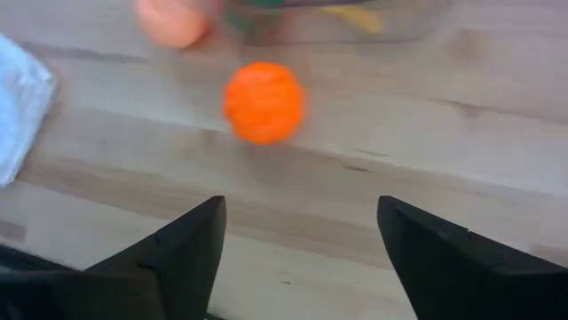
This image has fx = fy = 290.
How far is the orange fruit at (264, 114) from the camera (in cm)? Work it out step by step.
Physical size ≈ 4.9 cm
Opposite edges: (264, 62), (264, 143)
Apparent size = 143 − 62 = 81 px
Depth = focal length × physical size ÷ apparent size = 290 × 4.9 ÷ 81 = 17.5 cm
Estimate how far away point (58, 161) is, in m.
0.251
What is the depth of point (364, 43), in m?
0.190
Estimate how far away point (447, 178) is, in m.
0.183
